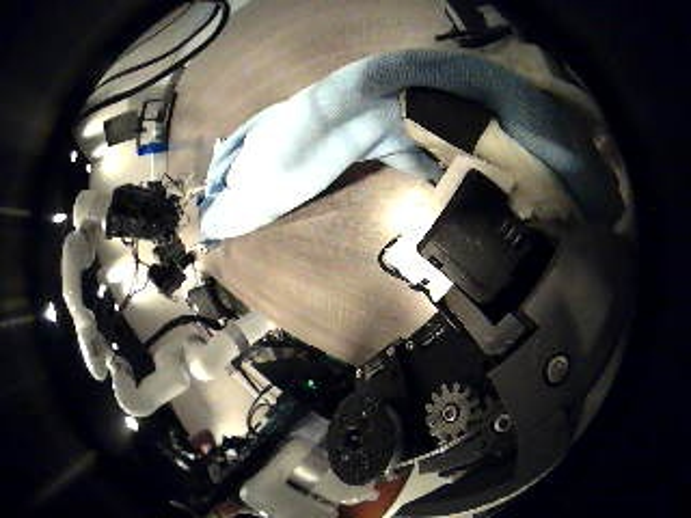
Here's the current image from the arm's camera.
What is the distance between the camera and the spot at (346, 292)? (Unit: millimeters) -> 207 millimeters
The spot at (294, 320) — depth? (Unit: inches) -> 11.8 inches
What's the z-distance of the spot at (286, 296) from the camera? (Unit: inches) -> 11.1 inches
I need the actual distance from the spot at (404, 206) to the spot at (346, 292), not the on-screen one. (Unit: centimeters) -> 12.6 centimeters
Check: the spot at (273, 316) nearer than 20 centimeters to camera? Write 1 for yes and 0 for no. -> 0
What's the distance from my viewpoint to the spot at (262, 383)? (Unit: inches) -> 128.2 inches
